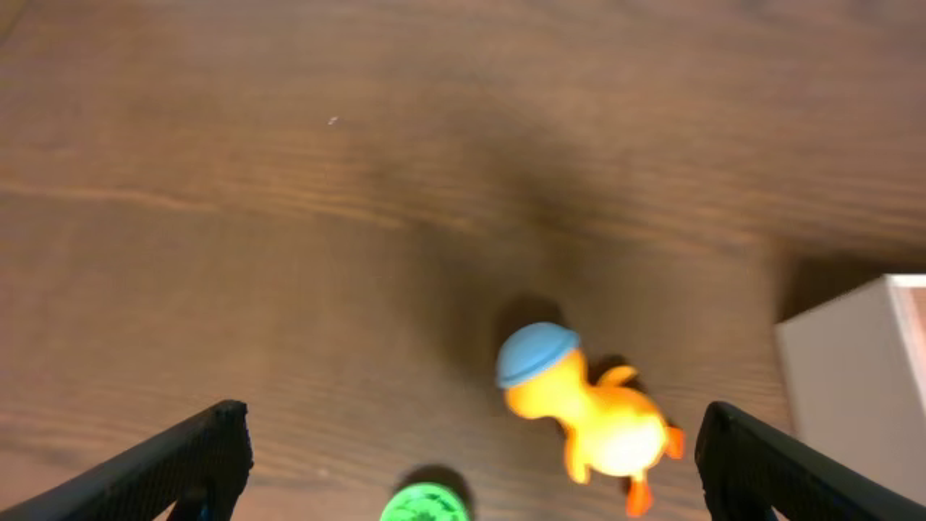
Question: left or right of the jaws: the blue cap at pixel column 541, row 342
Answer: right

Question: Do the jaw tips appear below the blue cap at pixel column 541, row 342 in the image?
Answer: yes

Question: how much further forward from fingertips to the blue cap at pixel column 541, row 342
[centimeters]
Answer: 15 cm

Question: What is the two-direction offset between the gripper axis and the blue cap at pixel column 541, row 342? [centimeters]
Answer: right 4 cm / down 9 cm

